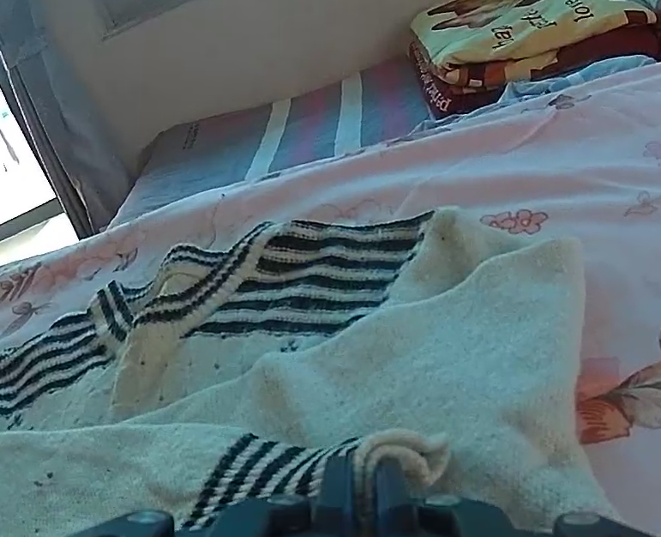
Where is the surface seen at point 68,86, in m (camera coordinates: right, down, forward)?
(-0.789, -0.557, 1.761)

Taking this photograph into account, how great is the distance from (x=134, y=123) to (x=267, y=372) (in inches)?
71.26

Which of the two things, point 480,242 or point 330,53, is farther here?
point 330,53

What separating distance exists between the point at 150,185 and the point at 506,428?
149.4cm

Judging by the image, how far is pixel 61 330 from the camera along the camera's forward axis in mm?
382

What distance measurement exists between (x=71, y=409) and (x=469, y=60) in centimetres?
105.4

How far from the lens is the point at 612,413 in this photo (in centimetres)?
20.2

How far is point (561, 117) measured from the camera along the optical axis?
1.288 ft

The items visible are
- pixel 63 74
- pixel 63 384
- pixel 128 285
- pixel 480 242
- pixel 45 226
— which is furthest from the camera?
pixel 45 226

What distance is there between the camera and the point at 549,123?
392 mm

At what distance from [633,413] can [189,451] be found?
0.513 ft

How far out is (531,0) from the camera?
1.36 m

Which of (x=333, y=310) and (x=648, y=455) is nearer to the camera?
(x=648, y=455)

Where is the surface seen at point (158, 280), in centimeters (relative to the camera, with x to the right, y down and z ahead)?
(-10.2, 0.6, 36.8)

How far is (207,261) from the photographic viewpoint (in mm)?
373

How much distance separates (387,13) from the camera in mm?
1714

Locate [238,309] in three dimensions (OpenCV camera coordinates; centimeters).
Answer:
(-4.8, 2.1, 33.0)

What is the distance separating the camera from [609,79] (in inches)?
16.62

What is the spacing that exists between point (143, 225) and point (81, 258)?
5.9 cm

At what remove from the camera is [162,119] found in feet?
6.22

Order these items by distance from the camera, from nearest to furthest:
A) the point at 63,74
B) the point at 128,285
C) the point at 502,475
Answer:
the point at 502,475
the point at 128,285
the point at 63,74

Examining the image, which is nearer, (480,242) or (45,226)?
(480,242)

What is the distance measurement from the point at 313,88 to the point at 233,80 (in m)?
0.24
